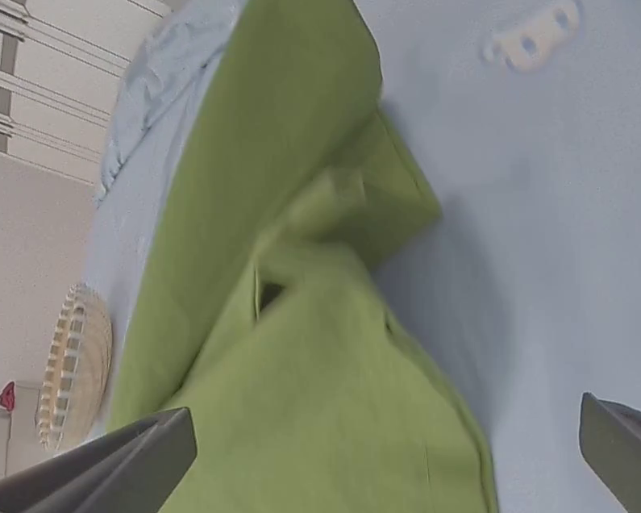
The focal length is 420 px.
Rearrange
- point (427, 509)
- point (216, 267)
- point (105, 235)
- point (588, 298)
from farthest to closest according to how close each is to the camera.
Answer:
point (105, 235) → point (216, 267) → point (427, 509) → point (588, 298)

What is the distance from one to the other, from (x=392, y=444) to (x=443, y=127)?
0.145 meters

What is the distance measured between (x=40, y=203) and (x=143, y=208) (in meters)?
2.151

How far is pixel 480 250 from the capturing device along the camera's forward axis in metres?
0.160

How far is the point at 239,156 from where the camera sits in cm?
19.2

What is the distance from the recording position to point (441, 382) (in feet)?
0.493

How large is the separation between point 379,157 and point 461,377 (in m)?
0.119

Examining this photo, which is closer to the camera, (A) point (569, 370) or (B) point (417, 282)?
(A) point (569, 370)

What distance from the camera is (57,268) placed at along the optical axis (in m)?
2.470

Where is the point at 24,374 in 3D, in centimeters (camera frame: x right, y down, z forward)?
(-201.5, 83.1, 253.9)

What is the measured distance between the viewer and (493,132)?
16.6cm

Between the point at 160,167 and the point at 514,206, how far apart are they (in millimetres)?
629

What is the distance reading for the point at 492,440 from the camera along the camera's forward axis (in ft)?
0.455

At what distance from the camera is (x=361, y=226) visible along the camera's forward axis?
178 millimetres

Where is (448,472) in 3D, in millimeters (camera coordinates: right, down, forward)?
(46, 81, 144)

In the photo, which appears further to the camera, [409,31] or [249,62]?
[409,31]

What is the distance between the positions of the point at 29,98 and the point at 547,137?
2.062 metres

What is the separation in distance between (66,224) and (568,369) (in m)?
2.868

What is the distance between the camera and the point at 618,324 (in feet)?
0.368

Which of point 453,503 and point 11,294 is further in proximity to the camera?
point 11,294

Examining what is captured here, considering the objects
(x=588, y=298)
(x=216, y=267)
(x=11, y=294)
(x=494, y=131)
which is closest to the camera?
(x=588, y=298)

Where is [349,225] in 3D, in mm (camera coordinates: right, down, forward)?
(12, -13, 175)

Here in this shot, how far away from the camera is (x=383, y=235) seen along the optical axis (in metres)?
0.188
